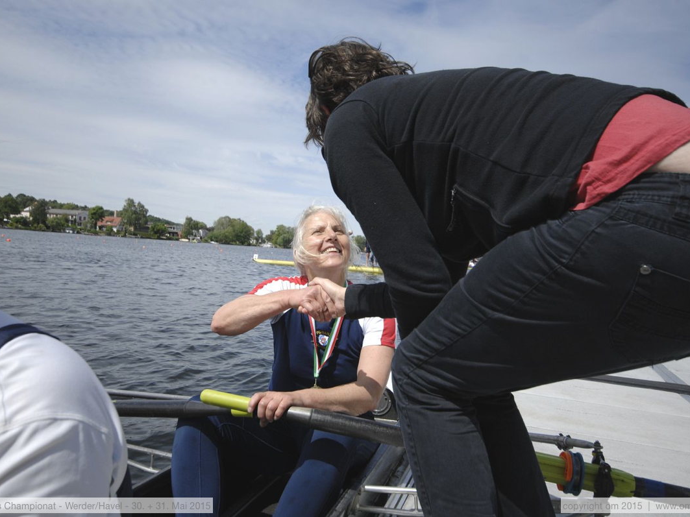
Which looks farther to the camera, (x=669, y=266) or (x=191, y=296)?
(x=191, y=296)

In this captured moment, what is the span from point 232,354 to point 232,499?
32.2ft

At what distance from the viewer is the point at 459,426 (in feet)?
4.64

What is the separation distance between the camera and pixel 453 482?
1387 millimetres

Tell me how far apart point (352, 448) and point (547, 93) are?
178 centimetres

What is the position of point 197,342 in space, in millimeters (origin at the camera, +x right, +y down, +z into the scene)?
(-3846, 2183, 13242)

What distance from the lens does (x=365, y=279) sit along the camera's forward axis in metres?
32.3

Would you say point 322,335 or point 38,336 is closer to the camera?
point 38,336

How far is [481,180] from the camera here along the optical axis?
1408 mm

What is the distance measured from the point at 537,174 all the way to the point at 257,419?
6.28 feet

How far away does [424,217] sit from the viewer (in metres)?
1.55

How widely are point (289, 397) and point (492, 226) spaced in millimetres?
1366

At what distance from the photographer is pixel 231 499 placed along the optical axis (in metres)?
2.71

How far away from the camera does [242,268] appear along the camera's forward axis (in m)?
46.6

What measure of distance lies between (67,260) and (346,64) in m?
37.2

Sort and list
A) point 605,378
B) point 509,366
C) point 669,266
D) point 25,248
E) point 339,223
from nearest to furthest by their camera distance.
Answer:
point 669,266, point 509,366, point 339,223, point 605,378, point 25,248

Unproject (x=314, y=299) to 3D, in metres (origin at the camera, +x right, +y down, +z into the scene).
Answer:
(-0.14, 0.18, 2.26)

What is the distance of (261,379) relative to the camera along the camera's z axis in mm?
10197

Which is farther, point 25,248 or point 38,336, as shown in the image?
point 25,248

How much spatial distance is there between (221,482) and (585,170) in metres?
2.13

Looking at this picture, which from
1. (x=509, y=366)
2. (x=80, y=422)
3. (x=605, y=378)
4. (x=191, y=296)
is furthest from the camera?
(x=191, y=296)

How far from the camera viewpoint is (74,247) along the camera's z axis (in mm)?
52580

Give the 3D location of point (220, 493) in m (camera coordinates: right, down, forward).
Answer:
(-0.58, 1.10, 2.37)
